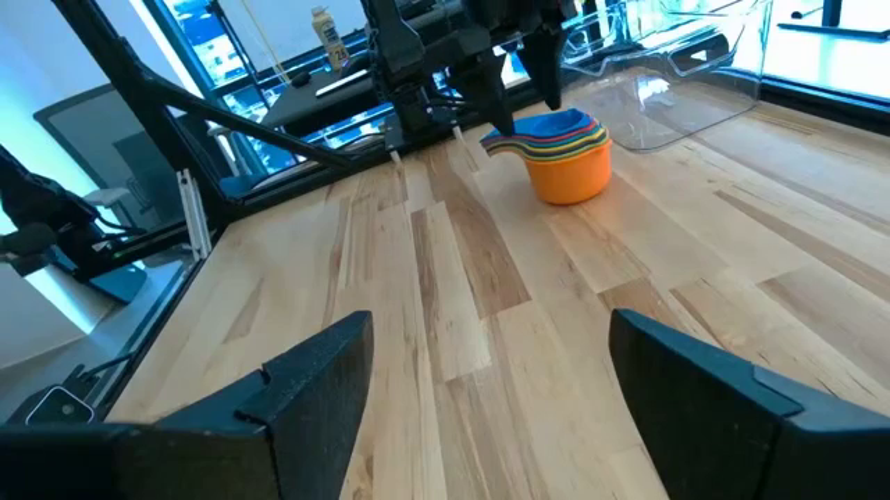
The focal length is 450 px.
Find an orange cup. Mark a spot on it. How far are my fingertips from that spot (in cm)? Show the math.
Where the fingertips would meet: at (497, 328), depth ≈ 10.9 cm
Orange cup: at (570, 179), depth ≈ 42.1 cm
Forward = object depth - fingertip depth = 42.1 - 10.9 = 31.2 cm
Right of the fingertips ≈ 9.9 cm
Down from the fingertips ≈ -8.6 cm
Straight-line distance = √(forward² + right² + down²) = √(31.2² + 9.9² + (-8.6)²) = 33.8 cm
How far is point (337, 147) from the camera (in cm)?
78.0
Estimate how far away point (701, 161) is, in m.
0.43
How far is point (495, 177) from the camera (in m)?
0.55
